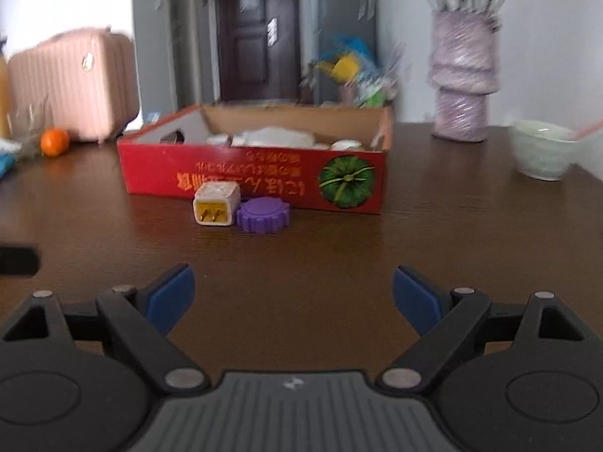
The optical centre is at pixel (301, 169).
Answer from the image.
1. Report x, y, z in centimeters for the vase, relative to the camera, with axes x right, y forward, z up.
(28.4, 56.1, 20.0)
